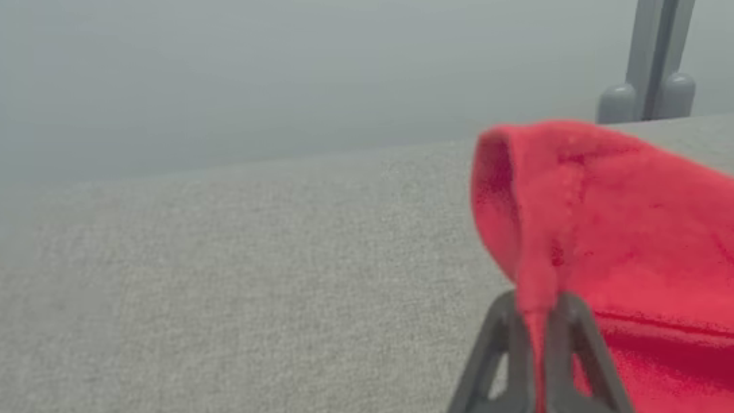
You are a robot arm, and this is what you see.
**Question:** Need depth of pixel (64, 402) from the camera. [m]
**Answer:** 0.25 m

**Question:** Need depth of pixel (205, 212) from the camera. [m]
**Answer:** 0.34 m

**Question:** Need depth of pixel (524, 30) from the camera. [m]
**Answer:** 0.62 m

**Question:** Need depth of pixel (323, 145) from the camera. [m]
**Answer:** 0.67 m

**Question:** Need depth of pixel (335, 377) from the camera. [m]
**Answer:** 0.24 m

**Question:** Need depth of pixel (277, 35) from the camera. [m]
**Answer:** 0.61 m

